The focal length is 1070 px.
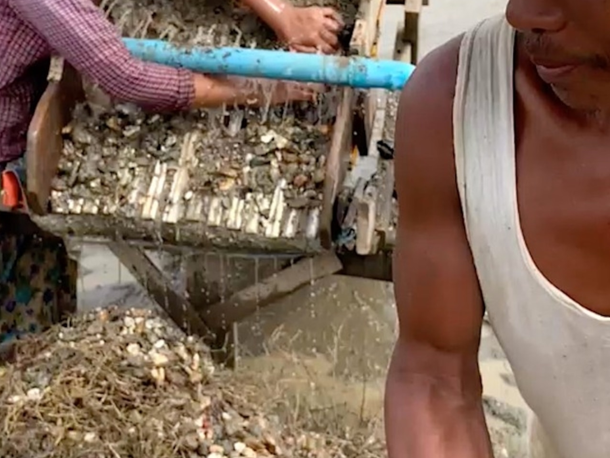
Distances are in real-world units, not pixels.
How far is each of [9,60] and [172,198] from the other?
561mm

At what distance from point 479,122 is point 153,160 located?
165 cm

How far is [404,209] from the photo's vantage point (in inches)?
53.1

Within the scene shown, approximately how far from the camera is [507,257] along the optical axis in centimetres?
126

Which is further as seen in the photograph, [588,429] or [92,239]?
[92,239]

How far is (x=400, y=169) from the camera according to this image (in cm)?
133

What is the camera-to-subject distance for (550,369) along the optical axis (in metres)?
1.34

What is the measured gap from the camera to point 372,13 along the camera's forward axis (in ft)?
9.97

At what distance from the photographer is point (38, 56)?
2751 millimetres

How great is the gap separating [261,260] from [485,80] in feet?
6.78

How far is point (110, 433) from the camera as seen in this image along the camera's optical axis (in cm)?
255

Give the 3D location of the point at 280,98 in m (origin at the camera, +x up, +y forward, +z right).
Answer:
(0.35, 2.82, -0.07)

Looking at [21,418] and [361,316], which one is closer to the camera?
[21,418]

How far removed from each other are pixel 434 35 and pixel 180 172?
16.0 ft

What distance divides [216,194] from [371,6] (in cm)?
76

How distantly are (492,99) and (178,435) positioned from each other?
1578mm

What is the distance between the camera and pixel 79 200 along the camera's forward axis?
2.73m

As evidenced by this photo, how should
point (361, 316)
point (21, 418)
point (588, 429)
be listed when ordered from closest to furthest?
point (588, 429), point (21, 418), point (361, 316)

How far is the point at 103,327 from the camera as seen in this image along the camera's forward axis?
9.22 feet

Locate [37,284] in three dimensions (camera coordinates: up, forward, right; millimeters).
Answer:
(-168, 3267, -820)

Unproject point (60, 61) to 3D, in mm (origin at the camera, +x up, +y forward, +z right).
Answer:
(435, 2740, -636)

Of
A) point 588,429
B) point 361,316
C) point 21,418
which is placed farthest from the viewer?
point 361,316

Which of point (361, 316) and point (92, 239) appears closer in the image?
point (92, 239)
